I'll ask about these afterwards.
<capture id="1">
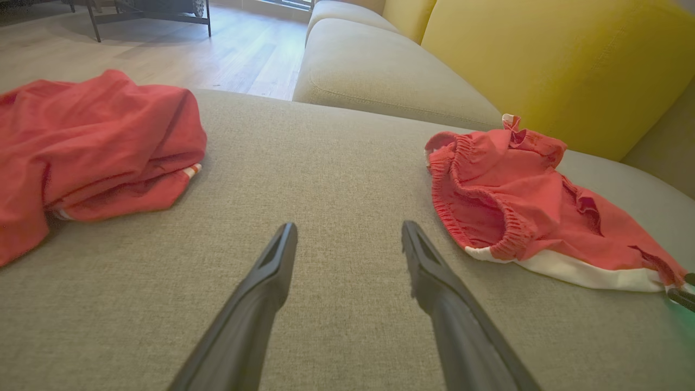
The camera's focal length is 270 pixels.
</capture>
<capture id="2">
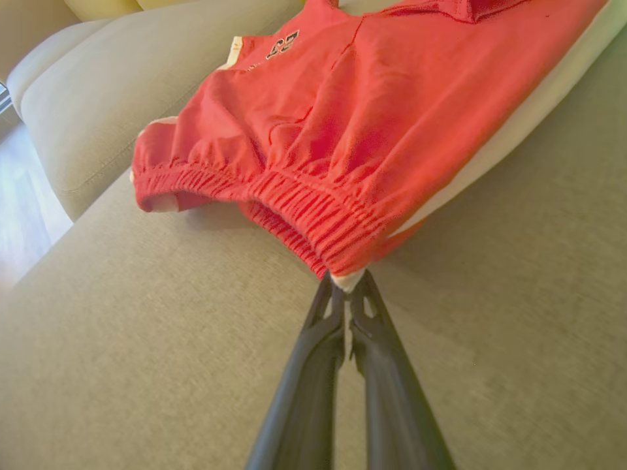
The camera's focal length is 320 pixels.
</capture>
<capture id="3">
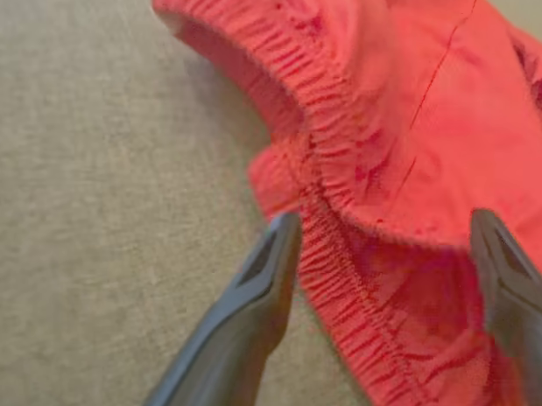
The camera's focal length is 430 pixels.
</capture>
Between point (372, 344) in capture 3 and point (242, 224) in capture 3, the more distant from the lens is point (242, 224) in capture 3.
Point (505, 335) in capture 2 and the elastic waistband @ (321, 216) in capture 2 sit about 3.5 inches from each other.
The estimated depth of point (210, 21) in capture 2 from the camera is 25.9 inches.
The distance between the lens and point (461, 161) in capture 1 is 9.6 inches.
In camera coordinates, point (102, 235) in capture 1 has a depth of 6.7 inches.
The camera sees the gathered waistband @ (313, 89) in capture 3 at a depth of 5.3 inches.
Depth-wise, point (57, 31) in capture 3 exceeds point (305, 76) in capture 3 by 2.0 inches.
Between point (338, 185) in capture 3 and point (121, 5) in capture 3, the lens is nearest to point (338, 185) in capture 3.
